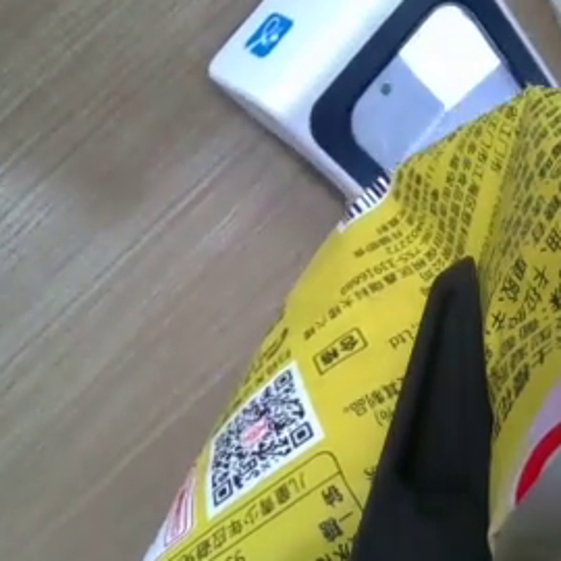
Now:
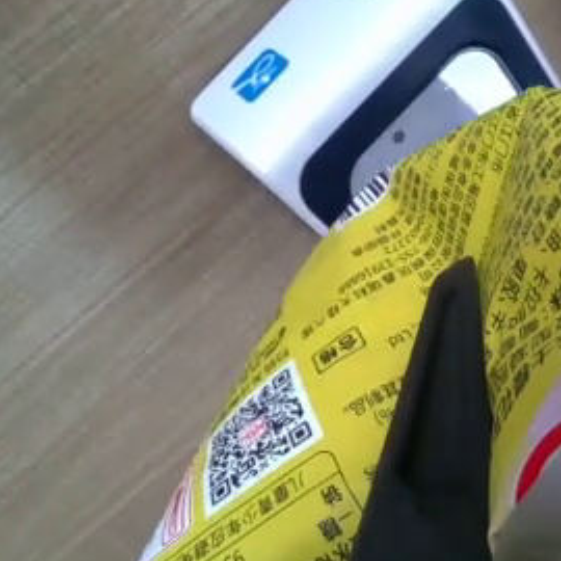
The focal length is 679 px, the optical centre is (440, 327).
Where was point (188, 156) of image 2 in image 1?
[206, 112]
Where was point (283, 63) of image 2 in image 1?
[288, 23]
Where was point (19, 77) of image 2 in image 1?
[65, 45]
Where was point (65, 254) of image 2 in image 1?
[105, 201]
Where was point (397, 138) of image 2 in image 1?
[386, 89]
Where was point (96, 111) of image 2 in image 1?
[129, 72]
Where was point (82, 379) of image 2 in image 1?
[120, 314]
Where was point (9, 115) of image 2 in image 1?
[57, 78]
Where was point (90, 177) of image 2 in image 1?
[124, 131]
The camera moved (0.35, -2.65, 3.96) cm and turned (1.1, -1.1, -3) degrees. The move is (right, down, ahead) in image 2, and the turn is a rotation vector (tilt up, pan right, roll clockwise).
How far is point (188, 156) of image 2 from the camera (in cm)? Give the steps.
Same point in image 1: (206, 112)
Lens distortion: small
Without the rotation = (206, 112) rotated by (-1.1, 1.1, 3) degrees = (233, 116)
Parallax in x = 233 - 188 = 45 px
Pixels from centre = 233 - 440 = -207 px
Depth = (focal length * move right - pixels from centre * move ahead) / parallax = (679 * 0.35 - (-207) * 3.96) / 45 = (237.65 - (-819.72)) / 45 = 1057.37 / 45 = 23.5 cm
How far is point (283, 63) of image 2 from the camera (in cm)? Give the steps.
Same point in image 1: (288, 23)
Lens distortion: small
Without the rotation = (288, 23) rotated by (-1.1, 1.1, 3) degrees = (318, 33)
Parallax in x = 318 - 283 = 35 px
Pixels from centre = 318 - 440 = -122 px
Depth = (focal length * move right - pixels from centre * move ahead) / parallax = (679 * 0.35 - (-122) * 3.96) / 35 = (237.65 - (-483.12)) / 35 = 720.77 / 35 = 20.6 cm
